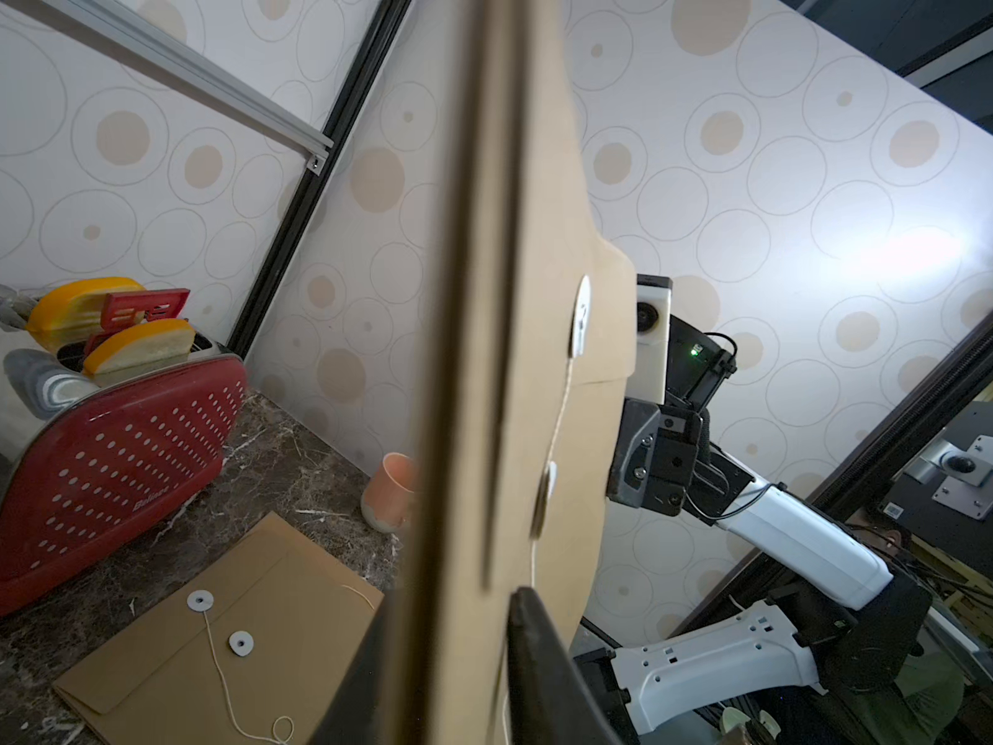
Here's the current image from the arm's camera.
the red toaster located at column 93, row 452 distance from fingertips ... 377 millimetres
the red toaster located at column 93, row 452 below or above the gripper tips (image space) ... above
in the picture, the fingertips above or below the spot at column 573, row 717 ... above
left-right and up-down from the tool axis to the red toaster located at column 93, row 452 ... left 292 millimetres / down 116 millimetres
